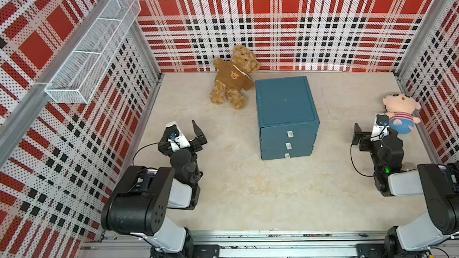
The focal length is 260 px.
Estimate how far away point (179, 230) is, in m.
0.649
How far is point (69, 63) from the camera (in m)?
0.692
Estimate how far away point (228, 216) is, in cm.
82.6
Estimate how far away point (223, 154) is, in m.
0.995
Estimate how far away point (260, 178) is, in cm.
92.2
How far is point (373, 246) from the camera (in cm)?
76.4
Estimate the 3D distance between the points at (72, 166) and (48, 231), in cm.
16.6
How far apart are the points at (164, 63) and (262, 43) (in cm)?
49.1
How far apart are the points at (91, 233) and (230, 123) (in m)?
0.574
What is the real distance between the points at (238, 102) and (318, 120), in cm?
38.6
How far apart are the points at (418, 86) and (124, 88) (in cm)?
124.9
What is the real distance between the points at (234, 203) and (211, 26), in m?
0.704
